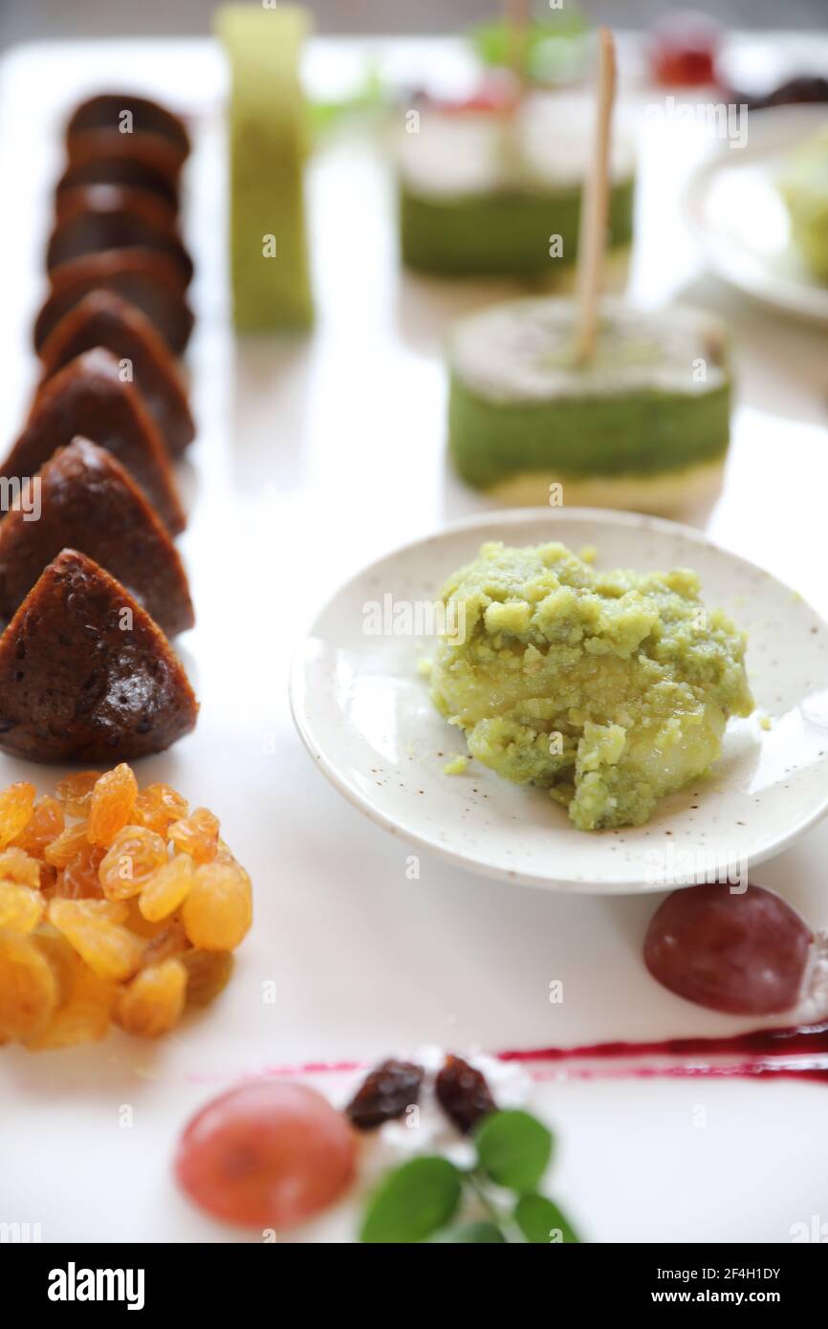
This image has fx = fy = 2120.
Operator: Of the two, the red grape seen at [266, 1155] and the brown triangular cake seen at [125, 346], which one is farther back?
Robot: It's the brown triangular cake.
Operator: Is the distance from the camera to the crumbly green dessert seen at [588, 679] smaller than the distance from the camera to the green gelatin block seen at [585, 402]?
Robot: yes
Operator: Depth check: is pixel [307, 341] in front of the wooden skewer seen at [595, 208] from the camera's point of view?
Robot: no
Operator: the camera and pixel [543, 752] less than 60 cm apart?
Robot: yes
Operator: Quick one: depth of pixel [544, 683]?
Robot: I'd estimate 27.0 cm.
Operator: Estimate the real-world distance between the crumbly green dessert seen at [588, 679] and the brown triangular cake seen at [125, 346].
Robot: Around 10.8 cm.
